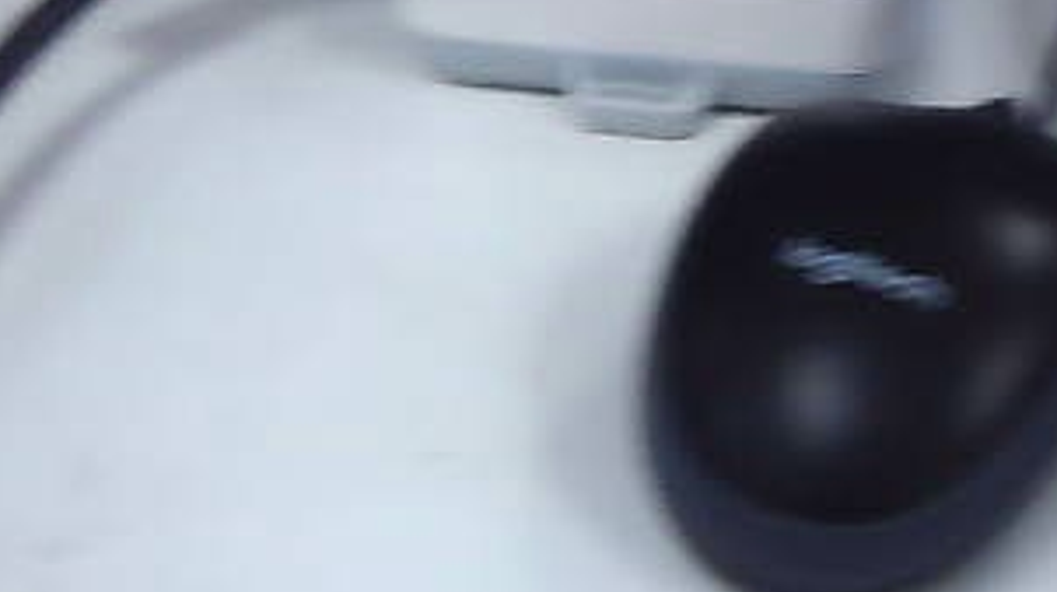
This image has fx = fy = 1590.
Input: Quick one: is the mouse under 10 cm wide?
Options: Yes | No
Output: Yes
